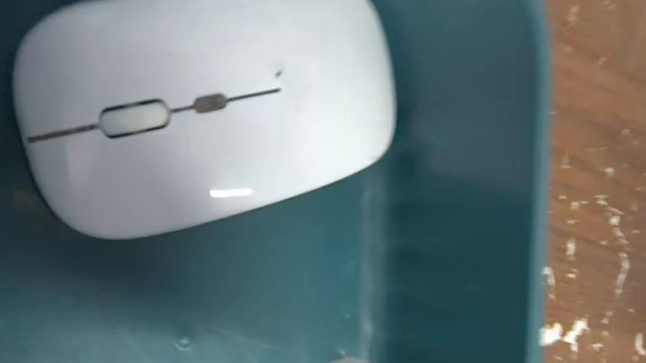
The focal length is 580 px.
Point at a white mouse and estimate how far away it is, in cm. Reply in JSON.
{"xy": [201, 101], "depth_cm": 14.1}
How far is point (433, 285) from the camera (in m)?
0.181
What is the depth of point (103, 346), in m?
0.154
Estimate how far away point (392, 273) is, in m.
0.195
